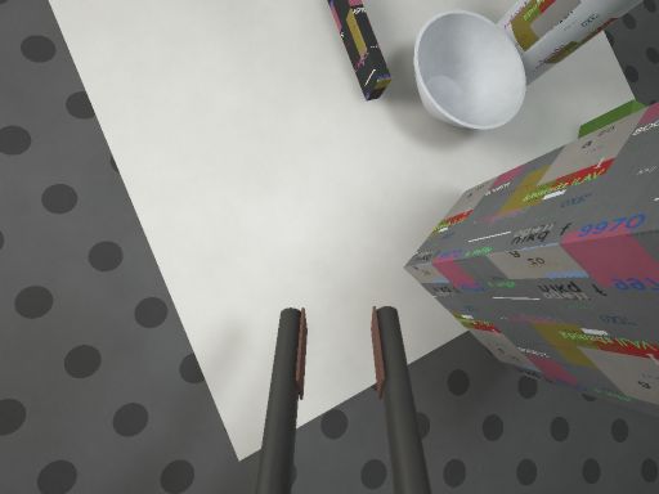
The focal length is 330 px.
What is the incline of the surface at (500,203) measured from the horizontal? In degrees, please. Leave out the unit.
90
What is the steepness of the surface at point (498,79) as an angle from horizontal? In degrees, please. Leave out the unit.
55
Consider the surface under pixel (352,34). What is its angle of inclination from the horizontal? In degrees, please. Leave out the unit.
89
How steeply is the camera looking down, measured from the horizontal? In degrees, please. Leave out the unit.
74
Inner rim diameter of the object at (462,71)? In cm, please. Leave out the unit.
7.8
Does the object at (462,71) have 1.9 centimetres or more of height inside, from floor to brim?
Yes.
